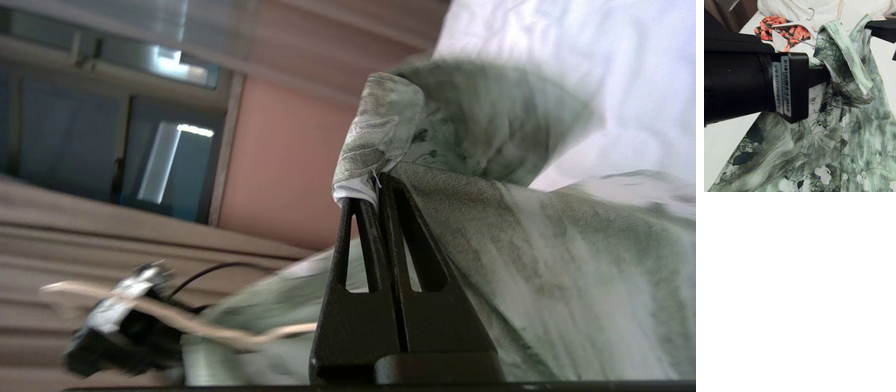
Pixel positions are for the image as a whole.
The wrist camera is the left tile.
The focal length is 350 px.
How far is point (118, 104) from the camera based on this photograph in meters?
1.50

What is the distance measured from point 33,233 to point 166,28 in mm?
933

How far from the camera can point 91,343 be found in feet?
0.93

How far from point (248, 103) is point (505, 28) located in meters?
1.18

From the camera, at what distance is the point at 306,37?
1.46 metres

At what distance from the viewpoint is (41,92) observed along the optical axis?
4.656ft

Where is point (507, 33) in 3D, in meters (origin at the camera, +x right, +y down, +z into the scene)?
(0.266, -0.273, 0.577)

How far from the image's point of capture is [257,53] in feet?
4.70

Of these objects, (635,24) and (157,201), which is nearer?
(635,24)

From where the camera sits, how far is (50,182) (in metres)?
1.56

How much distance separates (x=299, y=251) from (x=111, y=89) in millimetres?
1069

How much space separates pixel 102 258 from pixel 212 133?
0.68 m

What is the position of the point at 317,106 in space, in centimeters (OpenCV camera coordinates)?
(-13.9, -40.8, 158.7)

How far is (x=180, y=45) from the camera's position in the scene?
136.0 cm

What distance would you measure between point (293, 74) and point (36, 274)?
4.218 ft

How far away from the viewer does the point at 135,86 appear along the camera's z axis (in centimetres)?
148.3

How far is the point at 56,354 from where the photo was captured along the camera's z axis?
4.829 feet

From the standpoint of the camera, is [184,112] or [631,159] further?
[184,112]

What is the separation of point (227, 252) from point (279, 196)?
350 millimetres

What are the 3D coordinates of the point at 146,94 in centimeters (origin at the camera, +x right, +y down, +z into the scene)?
(-86.4, -44.1, 150.5)

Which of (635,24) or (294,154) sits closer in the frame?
(635,24)
